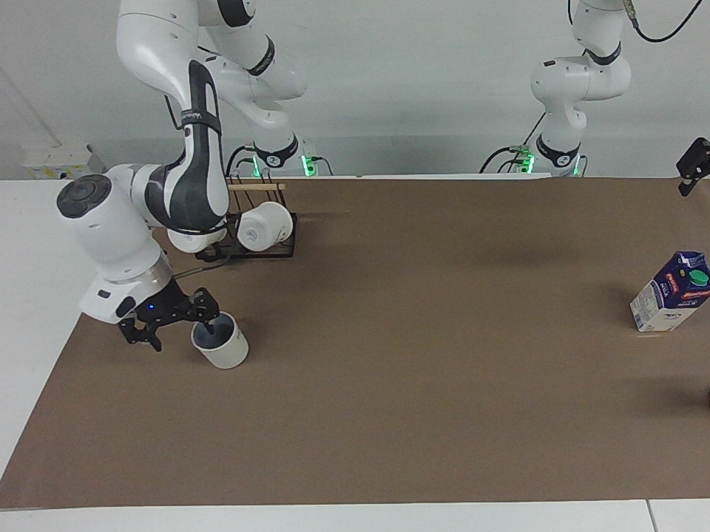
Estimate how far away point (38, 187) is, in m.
1.198
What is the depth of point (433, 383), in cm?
90.7
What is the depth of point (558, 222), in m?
1.163
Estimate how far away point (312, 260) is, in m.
1.078
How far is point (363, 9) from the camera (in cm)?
147.4
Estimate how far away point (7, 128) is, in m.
1.754
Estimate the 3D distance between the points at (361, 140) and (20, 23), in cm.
115.2
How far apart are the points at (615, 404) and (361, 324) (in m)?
0.539
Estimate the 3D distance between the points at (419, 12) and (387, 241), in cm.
86.1
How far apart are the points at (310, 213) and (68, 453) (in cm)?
68.5
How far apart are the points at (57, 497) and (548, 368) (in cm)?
91.4
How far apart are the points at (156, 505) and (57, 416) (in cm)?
27.9
